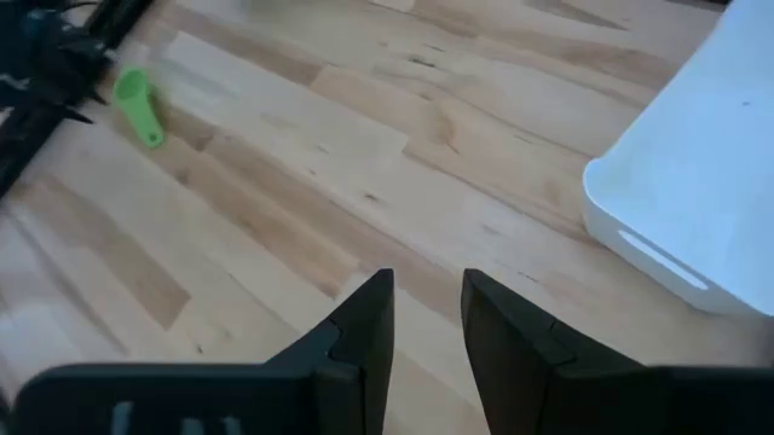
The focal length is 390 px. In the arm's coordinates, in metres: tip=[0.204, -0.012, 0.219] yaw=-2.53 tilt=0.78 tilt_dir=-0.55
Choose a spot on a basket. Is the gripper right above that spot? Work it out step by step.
Basket: at (700, 181)
Spot straight below the gripper: (509, 334)
Gap right in the image: about 0.154 m
Gap up in the image: about 0.111 m
Image right, in the arm's axes = (cos(yaw), sin(yaw)) = (cos(-2.53), sin(-2.53)) = (-0.819, -0.574)
Image up, in the arm's axes = (-sin(yaw), cos(yaw)) = (0.574, -0.819)
Move = gap right * image right + gap up * image up = 0.154 * (-0.819, -0.574) + 0.111 * (0.574, -0.819) = (-0.062, -0.179) m
Goal = tip + move = (0.204, -0.012) + (-0.062, -0.179) = (0.142, -0.191) m
Length of the move = sqrt((-0.062)^2 + (-0.179)^2) = 0.189 m
Lined up (within 0.02 m)? 0.189 >= 0.02, so no
